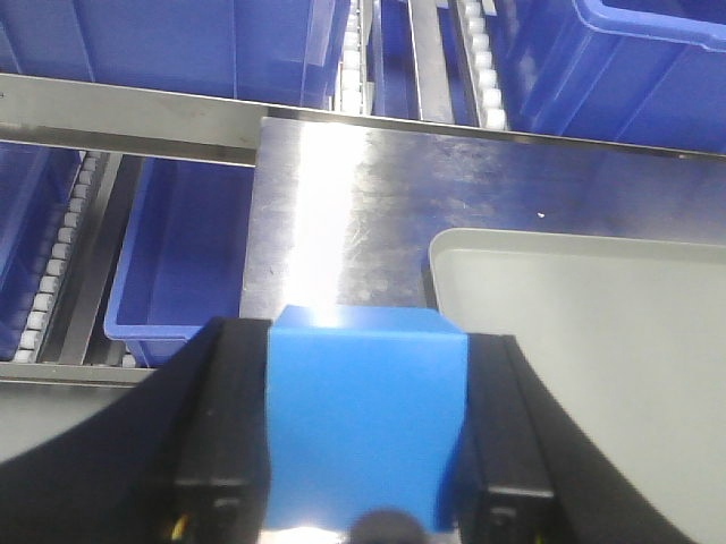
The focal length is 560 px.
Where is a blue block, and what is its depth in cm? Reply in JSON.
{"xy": [366, 382], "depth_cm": 9.5}
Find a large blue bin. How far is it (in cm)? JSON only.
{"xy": [251, 50], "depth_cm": 51.0}
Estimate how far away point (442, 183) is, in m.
0.517
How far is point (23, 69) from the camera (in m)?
0.535
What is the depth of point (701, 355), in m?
0.404
